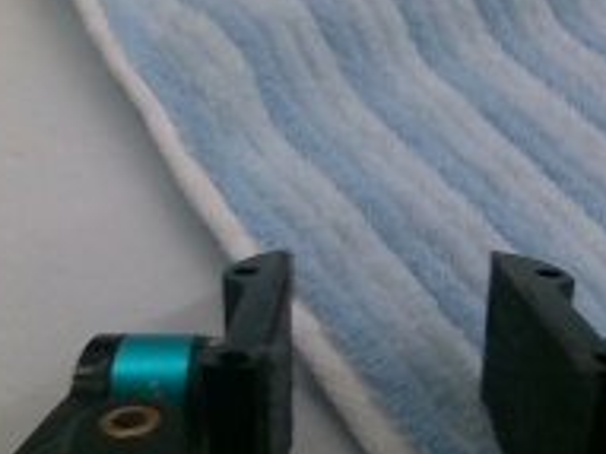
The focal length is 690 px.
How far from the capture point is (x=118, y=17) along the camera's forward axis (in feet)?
0.495

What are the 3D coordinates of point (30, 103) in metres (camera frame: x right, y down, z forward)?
(-0.052, -0.023, 0.135)

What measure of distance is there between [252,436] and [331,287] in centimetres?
5.2

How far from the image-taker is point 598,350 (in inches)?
2.76

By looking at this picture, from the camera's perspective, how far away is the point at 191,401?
0.076 meters

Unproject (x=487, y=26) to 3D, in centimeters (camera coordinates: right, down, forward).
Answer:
(4.3, -4.6, 16.1)

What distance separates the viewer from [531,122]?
0.146 m

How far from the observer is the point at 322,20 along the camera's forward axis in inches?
6.17

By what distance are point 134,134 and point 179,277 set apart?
0.107ft

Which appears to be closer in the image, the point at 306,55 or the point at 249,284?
the point at 249,284

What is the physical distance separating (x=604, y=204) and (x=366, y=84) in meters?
0.054

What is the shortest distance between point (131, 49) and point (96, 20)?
1.1cm

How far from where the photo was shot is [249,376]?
0.068 metres

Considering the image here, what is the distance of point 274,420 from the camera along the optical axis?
2.89 inches

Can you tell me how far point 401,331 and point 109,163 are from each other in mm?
61

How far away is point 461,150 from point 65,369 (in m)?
0.085

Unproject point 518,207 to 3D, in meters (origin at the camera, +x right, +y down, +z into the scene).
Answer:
(0.042, -0.004, 0.132)

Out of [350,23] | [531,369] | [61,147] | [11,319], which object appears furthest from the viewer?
[350,23]

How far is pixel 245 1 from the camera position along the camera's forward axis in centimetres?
15.8

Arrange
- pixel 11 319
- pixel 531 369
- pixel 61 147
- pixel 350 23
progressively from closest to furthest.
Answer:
pixel 531 369
pixel 11 319
pixel 61 147
pixel 350 23

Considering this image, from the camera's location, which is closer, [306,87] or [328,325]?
[328,325]

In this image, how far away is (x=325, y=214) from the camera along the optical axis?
0.418 feet
